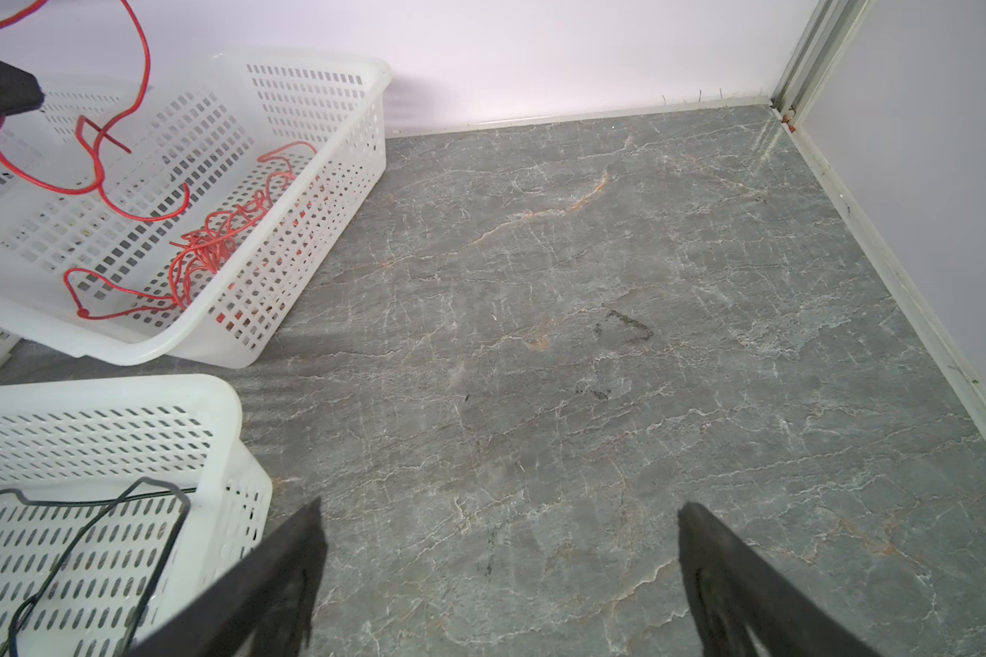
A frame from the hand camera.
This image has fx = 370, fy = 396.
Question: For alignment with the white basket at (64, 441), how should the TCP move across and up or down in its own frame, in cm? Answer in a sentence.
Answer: To center the white basket at (64, 441) on the tool axis, the gripper moves 29.4 centimeters left and 10.1 centimeters down.

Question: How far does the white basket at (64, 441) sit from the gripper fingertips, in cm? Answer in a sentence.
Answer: From the end effector fingertips to the white basket at (64, 441) it is 33.7 centimeters.

